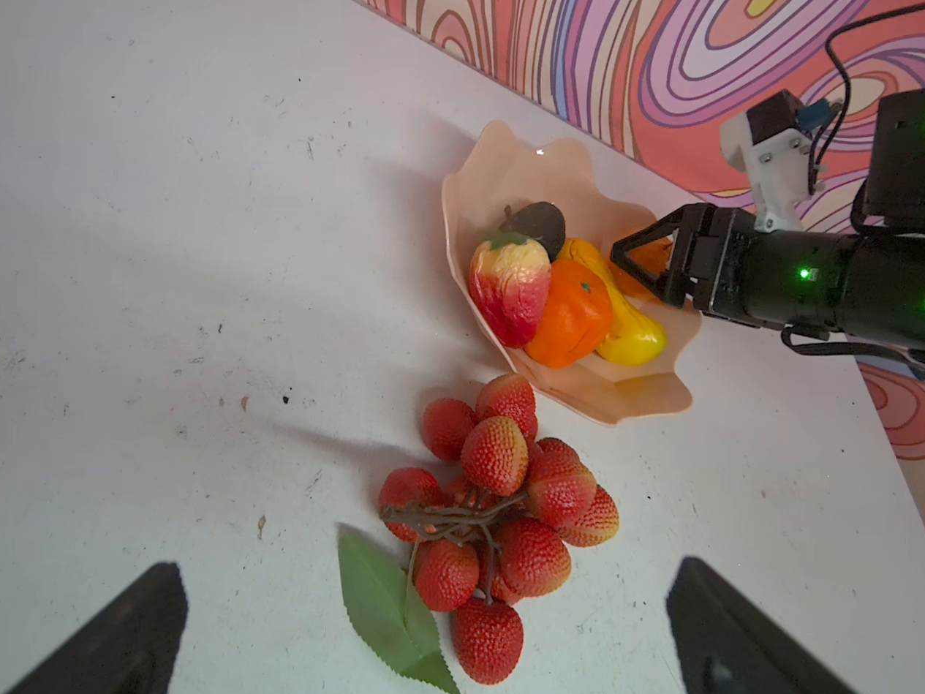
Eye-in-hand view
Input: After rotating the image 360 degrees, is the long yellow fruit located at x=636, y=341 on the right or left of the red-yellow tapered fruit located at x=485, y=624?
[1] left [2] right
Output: [2]
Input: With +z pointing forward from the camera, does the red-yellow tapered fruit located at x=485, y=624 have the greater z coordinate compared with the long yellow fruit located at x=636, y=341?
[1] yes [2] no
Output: [2]
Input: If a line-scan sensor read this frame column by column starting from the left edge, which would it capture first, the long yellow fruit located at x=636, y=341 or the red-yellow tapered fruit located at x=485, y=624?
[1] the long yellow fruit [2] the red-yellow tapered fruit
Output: [2]
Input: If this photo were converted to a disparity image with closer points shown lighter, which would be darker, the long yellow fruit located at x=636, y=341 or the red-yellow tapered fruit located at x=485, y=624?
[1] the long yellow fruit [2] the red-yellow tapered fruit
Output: [1]
